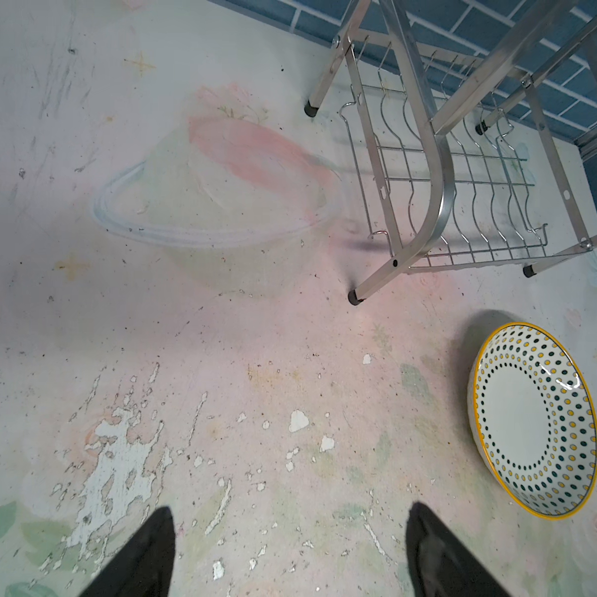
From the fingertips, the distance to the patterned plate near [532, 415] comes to 44.5 cm.
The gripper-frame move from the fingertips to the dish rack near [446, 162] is 11.2 cm right, 7.3 cm up and 20.0 cm forward.
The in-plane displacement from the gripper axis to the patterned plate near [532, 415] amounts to 30.1 cm right and 20.1 cm down.
